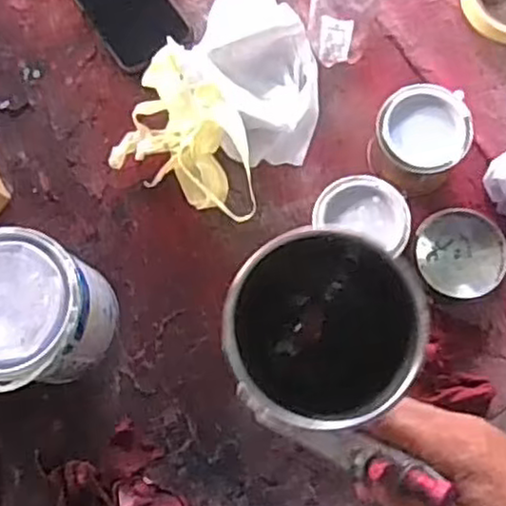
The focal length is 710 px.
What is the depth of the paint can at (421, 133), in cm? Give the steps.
Edges: (420, 83), (420, 195)
True span ≈ 9.4 cm
Span in the image = 195 - 83 = 112 px
Depth = focal length × true span / span in the image = 710 × 9.4 / 112 = 59.6 cm
